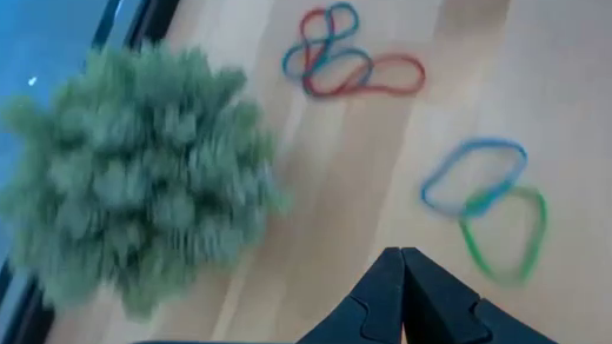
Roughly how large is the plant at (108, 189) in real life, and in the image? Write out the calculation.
Real size ≈ 14.0 cm
Edges: (11, 246), (255, 105)
Size in pixels = √((255 - 11)² + (246 - 105)²) = 282 px
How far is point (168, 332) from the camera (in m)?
0.285
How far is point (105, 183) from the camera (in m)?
0.155
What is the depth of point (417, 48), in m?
0.282
